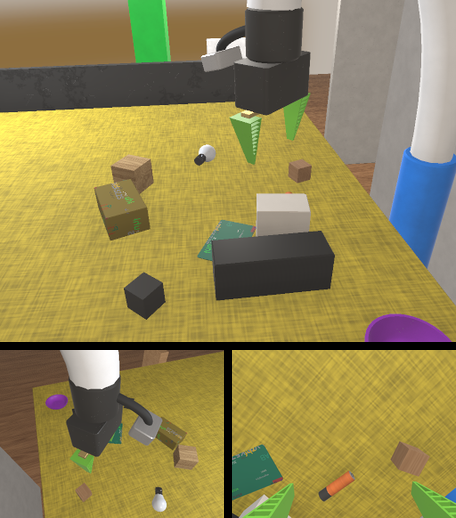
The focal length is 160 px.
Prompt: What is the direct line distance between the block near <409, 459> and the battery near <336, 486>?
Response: Around 9.4 cm.

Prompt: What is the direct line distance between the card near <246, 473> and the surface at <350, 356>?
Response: Around 19.1 cm.

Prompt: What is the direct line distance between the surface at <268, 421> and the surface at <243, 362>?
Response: Around 6.7 cm.

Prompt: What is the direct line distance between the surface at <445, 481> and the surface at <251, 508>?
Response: Around 26.1 cm.

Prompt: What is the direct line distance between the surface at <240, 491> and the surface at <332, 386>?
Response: Around 18.1 cm.

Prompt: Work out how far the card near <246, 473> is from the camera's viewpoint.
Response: Around 20.6 cm.

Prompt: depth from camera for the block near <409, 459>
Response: Around 18.6 cm.

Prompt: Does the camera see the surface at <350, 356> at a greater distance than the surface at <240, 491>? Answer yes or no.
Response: No.

